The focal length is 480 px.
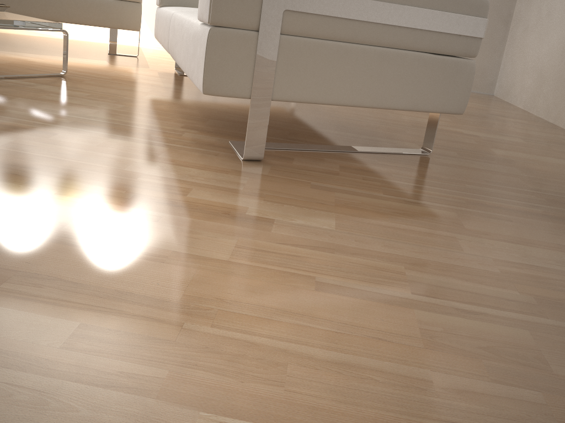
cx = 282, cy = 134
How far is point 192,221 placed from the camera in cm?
98

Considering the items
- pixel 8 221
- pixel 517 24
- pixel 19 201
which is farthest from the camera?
pixel 517 24

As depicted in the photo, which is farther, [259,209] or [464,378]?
[259,209]

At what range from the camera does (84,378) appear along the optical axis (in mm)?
551

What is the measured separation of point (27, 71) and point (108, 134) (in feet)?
3.61

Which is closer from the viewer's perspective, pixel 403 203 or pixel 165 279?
pixel 165 279

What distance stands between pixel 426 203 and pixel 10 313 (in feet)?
3.21

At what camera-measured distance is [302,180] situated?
1.32 metres

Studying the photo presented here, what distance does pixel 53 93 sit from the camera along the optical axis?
1922 mm

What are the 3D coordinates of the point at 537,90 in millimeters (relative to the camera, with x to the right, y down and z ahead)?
(1754, -301, 3321)

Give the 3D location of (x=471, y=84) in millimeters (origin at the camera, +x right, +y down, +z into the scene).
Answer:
(623, -164, 1593)

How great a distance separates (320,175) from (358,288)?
582mm

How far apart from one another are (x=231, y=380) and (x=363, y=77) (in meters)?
1.04

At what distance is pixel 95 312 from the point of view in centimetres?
66

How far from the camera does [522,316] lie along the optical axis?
804 mm

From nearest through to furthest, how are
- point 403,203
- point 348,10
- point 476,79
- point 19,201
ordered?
1. point 19,201
2. point 403,203
3. point 348,10
4. point 476,79

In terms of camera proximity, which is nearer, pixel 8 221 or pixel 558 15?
pixel 8 221

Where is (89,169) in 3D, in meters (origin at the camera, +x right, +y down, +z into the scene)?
(-0.47, 0.09, 1.18)

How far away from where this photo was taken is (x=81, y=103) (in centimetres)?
183

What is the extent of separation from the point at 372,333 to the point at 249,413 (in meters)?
0.24

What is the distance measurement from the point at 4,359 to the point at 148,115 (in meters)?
1.28

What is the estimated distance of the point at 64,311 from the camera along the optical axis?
66 cm

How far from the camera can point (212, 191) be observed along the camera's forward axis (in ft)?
3.77
